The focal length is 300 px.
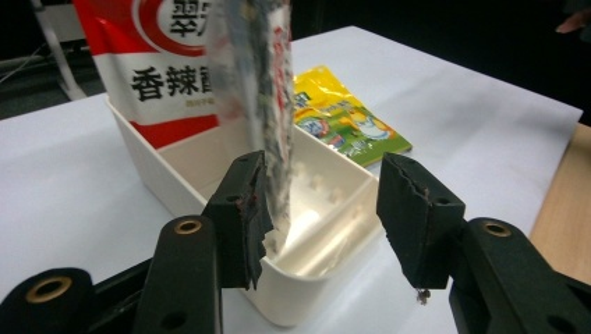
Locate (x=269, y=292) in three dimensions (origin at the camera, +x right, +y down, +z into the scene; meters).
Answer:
(-0.016, 0.076, 0.182)

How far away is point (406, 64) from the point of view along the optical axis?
605 millimetres

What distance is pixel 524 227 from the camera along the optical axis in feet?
1.027

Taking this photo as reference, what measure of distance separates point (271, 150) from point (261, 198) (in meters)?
0.074

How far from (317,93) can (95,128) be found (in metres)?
0.291

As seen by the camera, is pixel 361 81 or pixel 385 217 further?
pixel 361 81

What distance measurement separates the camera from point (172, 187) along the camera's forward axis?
22.2 centimetres

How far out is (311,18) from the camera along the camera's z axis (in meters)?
1.592

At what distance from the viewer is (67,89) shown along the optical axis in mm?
1471

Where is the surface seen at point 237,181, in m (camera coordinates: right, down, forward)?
(-0.016, 0.004, 0.086)

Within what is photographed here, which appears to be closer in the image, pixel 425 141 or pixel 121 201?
pixel 121 201

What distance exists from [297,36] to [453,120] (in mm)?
1400

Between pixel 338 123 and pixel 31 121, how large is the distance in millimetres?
362

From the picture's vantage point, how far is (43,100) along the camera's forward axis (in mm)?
1430

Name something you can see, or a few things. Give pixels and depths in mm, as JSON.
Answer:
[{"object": "seaweed pouch", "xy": [261, 105], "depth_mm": 156}, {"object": "red bag", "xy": [163, 70], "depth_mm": 241}, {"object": "white tray", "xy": [307, 292], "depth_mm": 176}]

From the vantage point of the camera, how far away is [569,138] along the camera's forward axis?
0.459 m

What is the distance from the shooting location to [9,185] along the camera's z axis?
279 millimetres

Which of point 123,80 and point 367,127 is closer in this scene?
point 123,80
